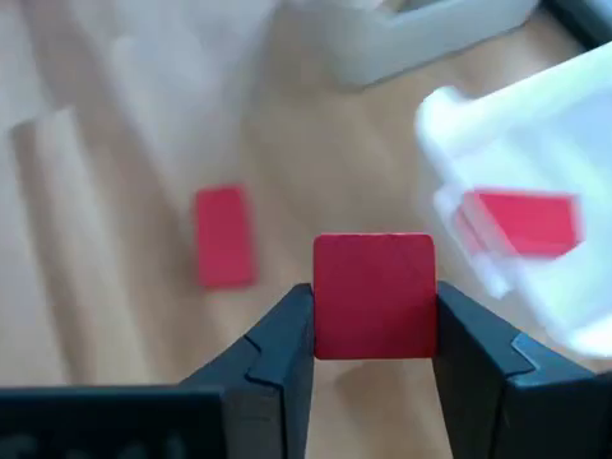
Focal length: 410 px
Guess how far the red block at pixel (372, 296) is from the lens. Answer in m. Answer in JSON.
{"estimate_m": 0.101}
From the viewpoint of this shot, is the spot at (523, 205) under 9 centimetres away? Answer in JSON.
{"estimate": false}
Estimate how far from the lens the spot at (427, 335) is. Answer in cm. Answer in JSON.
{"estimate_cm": 9.1}
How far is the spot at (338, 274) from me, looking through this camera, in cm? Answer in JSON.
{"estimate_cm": 10.2}
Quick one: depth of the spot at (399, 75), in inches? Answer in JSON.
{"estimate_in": 12.2}
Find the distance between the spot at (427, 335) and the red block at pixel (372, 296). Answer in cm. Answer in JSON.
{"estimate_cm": 1.6}
